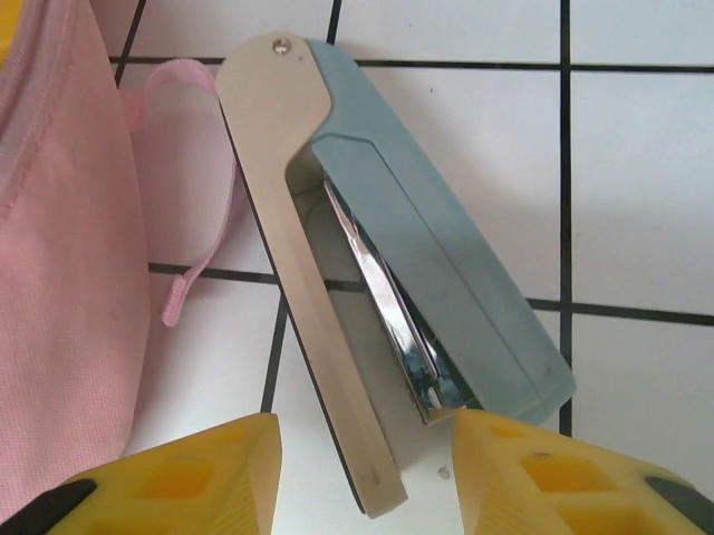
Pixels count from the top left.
What's the camera depth reading for the surface at <95, 94>? Roughly is fine. Reply in plain English.
Looking through the camera, the surface at <95, 94> is about 14 cm away.
The surface at <398, 433> closer than 7 cm to the lens? True or false?
False.
Figure out the depth difference between the surface at <688, 129> and the closer surface at <406, 239>
Roughly is fine. Reply in plain English.
The depth of the surface at <688, 129> minus the depth of the surface at <406, 239> comes out to 4 cm.
Find the real distance, not the image one, between the surface at <74, 309> and the grey-teal stapler at <436, 268>. Roughly is fine. Reply in plain English.
The straight-line distance between the surface at <74, 309> and the grey-teal stapler at <436, 268> is 10 cm.
From where this photo was taken, how far away is the surface at <97, 378>? Roughly is fine. Reply in plain English.
The distance between the lens and the surface at <97, 378> is 13 cm.
